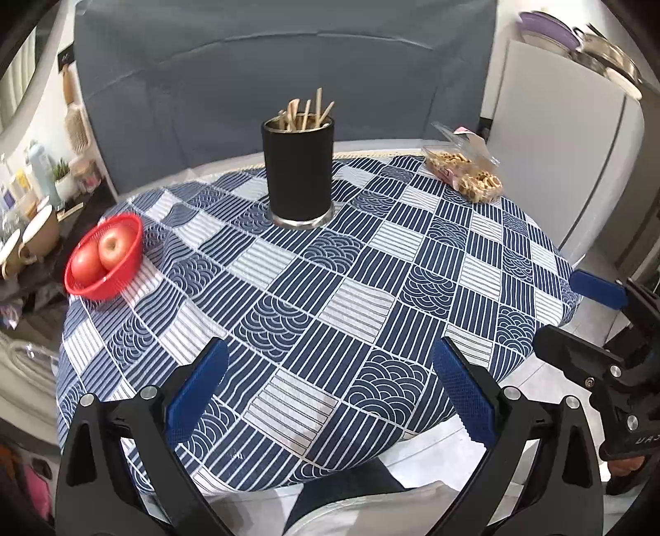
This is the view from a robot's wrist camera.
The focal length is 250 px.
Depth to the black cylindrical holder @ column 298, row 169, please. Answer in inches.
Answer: Approx. 13.1 inches
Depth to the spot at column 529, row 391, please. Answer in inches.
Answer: Approx. 33.8 inches
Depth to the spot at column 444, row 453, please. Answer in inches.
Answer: Approx. 29.2 inches
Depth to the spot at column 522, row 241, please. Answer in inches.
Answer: Approx. 16.7 inches
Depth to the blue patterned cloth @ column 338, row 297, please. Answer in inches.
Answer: Approx. 12.8 inches
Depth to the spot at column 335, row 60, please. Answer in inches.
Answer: Approx. 18.1 inches
